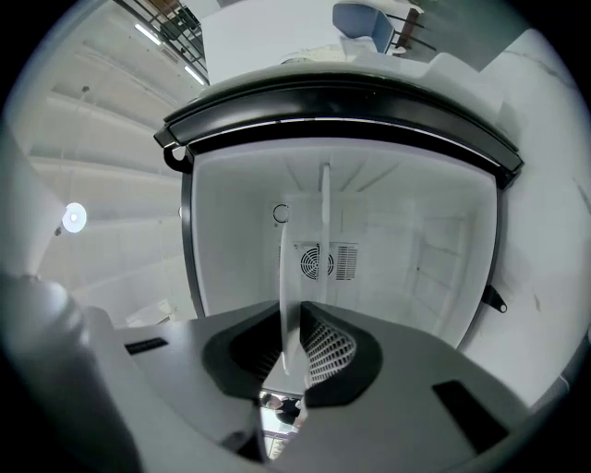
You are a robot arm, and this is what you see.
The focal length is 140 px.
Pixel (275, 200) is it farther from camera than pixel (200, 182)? yes
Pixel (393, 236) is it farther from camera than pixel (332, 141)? yes
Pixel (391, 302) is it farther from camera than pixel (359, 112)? yes
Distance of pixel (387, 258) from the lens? approx. 33.2 cm
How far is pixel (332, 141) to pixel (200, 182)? approx. 16.7 cm
